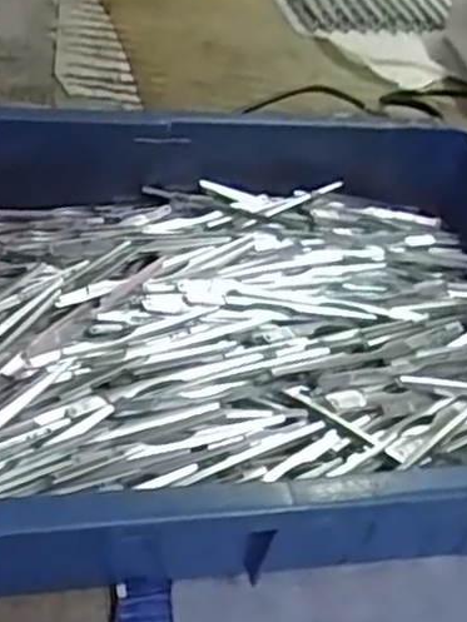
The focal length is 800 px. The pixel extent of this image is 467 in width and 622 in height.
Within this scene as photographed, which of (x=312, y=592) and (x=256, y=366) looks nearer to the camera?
(x=312, y=592)

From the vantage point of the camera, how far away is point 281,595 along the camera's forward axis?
1.144ft

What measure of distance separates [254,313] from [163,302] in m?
0.049

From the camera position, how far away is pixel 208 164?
20.31 inches

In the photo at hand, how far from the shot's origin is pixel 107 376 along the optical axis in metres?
0.385

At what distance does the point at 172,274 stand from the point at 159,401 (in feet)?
0.297

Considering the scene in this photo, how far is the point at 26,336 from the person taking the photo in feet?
1.293

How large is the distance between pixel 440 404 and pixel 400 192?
0.626 ft

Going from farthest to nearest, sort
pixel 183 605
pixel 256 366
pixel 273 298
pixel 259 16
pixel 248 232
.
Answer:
1. pixel 259 16
2. pixel 248 232
3. pixel 273 298
4. pixel 256 366
5. pixel 183 605

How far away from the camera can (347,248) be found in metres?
0.495

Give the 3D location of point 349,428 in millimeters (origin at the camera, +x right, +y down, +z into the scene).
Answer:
(55, 56, 391)

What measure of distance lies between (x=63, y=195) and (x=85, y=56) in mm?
264

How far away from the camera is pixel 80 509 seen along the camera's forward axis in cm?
27.5

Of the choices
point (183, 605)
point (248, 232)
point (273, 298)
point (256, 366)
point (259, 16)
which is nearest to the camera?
point (183, 605)

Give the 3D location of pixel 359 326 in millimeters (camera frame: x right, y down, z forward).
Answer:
(68, 8, 444)

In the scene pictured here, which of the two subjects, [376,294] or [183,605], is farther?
[376,294]

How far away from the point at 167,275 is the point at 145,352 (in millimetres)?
58

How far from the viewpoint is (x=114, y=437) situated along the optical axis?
362mm

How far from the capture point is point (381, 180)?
21.87 inches

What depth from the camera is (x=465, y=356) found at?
1.476 feet

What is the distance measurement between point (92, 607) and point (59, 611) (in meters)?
0.013

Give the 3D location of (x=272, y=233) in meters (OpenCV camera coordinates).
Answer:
(0.023, -0.047, 0.497)

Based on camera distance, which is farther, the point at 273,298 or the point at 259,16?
the point at 259,16
